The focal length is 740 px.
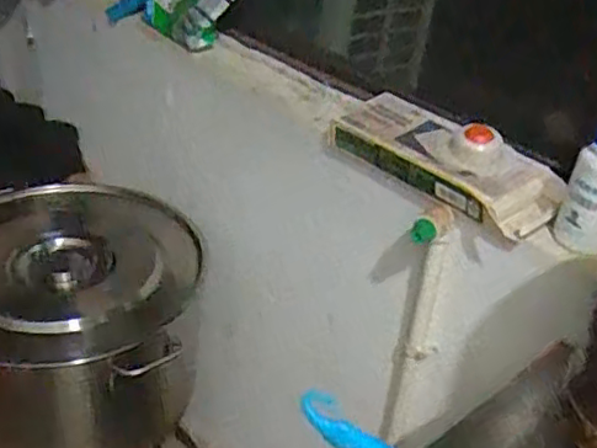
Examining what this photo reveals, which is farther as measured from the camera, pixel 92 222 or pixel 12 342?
pixel 92 222

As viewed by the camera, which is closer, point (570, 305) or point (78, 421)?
point (570, 305)

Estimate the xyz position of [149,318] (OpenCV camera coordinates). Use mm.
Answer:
(-215, 136, 1069)

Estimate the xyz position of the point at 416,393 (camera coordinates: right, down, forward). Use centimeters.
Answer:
(16.8, 24.0, 105.9)

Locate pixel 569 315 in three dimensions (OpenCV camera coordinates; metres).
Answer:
(0.332, 0.113, 0.921)

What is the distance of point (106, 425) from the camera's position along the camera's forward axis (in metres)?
1.24

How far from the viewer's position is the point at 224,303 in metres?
1.34

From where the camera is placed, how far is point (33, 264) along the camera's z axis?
1224mm

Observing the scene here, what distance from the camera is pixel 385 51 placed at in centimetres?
164.4

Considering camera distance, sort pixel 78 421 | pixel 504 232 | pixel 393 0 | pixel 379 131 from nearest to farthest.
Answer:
1. pixel 504 232
2. pixel 379 131
3. pixel 78 421
4. pixel 393 0

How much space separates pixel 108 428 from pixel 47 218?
37.4 cm

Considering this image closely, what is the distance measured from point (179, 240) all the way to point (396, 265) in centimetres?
46.3

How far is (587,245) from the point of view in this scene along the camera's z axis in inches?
33.05

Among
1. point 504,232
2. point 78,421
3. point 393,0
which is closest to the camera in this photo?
point 504,232

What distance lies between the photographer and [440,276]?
0.96 meters

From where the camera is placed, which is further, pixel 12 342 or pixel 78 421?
pixel 78 421

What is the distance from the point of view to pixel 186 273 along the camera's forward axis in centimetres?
138.4

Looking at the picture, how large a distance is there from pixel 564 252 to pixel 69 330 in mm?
677

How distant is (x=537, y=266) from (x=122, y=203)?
0.74 meters

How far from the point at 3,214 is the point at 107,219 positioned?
18.1 centimetres

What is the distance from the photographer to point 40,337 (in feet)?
3.54

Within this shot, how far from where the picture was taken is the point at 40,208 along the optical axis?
1261 mm

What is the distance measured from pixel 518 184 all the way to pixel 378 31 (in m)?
0.76
